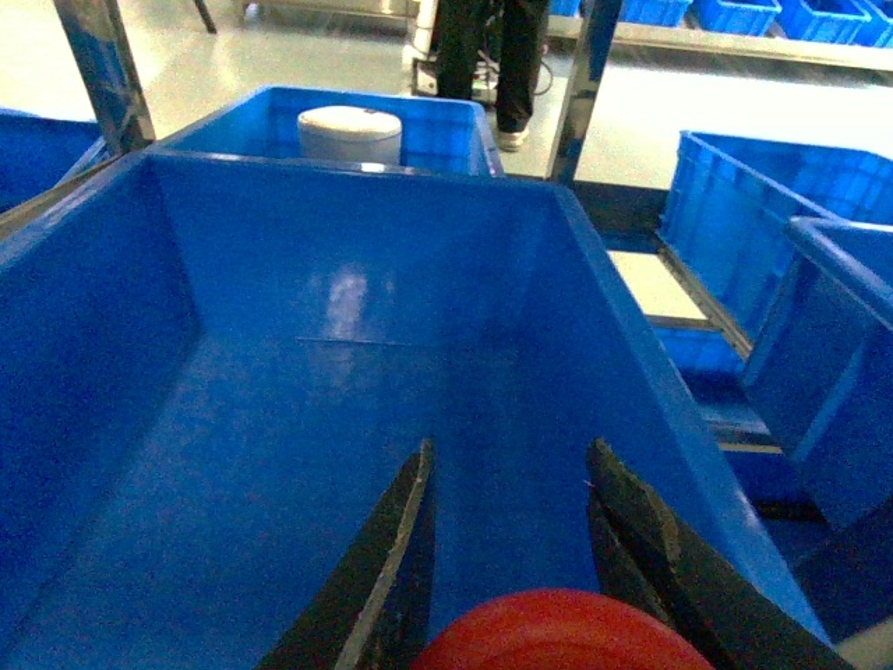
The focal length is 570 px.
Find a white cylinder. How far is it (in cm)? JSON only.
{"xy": [350, 133], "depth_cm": 73.6}
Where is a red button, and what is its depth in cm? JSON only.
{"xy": [561, 638], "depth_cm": 6.2}
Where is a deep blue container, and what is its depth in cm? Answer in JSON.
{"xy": [350, 405], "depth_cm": 47.8}
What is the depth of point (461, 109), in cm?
82.7
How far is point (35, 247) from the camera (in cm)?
31.6
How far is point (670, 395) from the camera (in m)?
0.26
